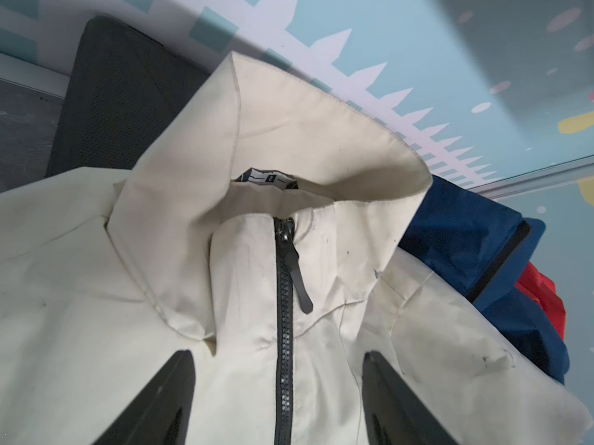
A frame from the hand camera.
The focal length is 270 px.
To line up on the collar at [262, 116], the camera view shows the gripper should go up.
Along where the gripper points, the separation between its tips and the collar at [262, 116] is 5.1 inches.
The horizontal offset in the image from the tool tip to the collar at [262, 116] is 0.3 inches to the left.
The side-to-side move that centers the gripper on the zip at [283, 356] is 0.2 inches to the right.
